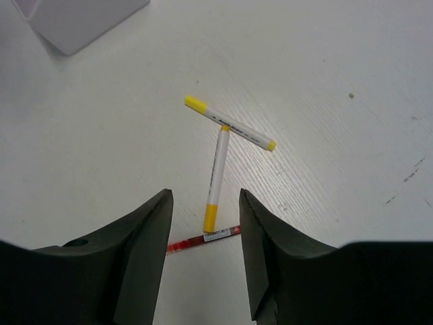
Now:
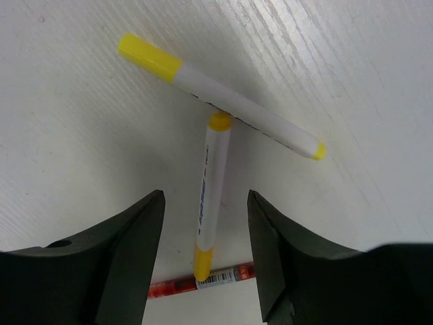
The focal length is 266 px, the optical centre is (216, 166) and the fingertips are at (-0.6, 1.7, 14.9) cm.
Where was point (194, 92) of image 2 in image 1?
[213, 115]
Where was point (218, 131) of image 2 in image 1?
[223, 130]
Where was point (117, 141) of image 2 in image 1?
[172, 141]
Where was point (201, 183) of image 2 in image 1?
[213, 162]
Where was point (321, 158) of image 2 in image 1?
[273, 150]
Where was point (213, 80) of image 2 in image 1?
[222, 112]
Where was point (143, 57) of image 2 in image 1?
[193, 102]
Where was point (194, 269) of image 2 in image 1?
[203, 224]
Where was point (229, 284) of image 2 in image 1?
[226, 237]
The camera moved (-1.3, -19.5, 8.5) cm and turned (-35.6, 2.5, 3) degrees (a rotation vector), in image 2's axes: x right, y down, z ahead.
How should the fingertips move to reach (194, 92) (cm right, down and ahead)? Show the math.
Same point in image 1: (213, 115)
Lens distortion: small
Without the rotation = (213, 115) rotated by (35.6, -2.5, -3) degrees = (188, -113)
Shift in y = -113 - 92 = -205 px
Pixels from centre = -113 - 166 = -279 px
Depth = (focal length * move down - pixels from centre * move ahead) / shift = (266 * (-19.5) - (-279) * 8.5) / (-205) = (-5187 - (-2371.5)) / (-205) = -2815.5 / (-205) = 13.7 cm
Right of the camera = (x - centre x) * depth / focal length = (194 - 216) * 13.7 / 266 = -1.1 cm
Down from the camera = (y - centre y) * depth / focal length = (92 - 166) * 13.7 / 266 = -3.8 cm
Offset = (right, down, depth) - fingertips = (-1.1, -3.8, 13.7) - (-0.6, 1.7, 14.9) = (-0.5, -5.5, -1.2) cm
Between the fingers? no
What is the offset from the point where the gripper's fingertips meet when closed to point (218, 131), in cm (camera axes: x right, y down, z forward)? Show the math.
Same point in image 1: (223, 130)
Lens distortion: small
Without the rotation = (223, 130) rotated by (35.6, -2.5, -3) degrees = (203, -85)
Shift in y = -85 - 131 = -216 px
Pixels from centre = -85 - 166 = -251 px
Depth = (focal length * move down - pixels from centre * move ahead) / shift = (266 * (-19.5) - (-251) * 8.5) / (-216) = (-5187 - (-2133.5)) / (-216) = -3053.5 / (-216) = 14.1 cm
Right of the camera = (x - centre x) * depth / focal length = (218 - 216) * 14.1 / 266 = 0.1 cm
Down from the camera = (y - centre y) * depth / focal length = (131 - 166) * 14.1 / 266 = -1.9 cm
Offset = (right, down, depth) - fingertips = (0.1, -1.9, 14.1) - (-0.6, 1.7, 14.9) = (0.7, -3.6, -0.8) cm
Between the fingers? no
